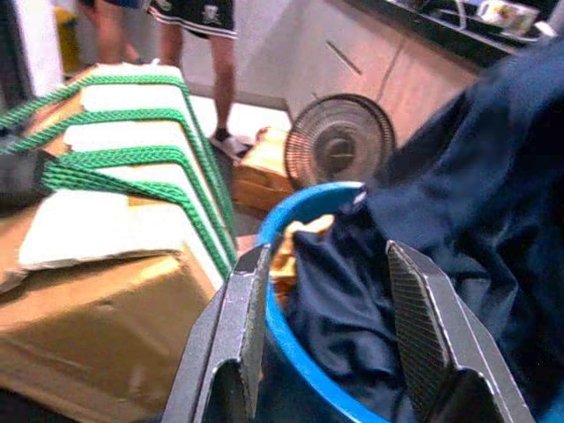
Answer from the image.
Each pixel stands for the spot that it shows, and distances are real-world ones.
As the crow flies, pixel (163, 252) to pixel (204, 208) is 0.078 m.
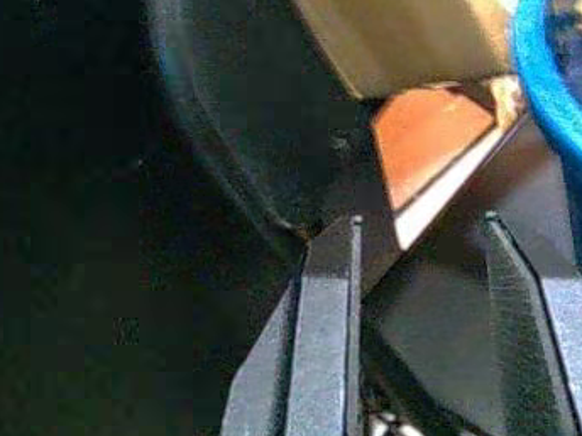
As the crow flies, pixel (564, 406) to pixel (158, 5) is 0.296 m.
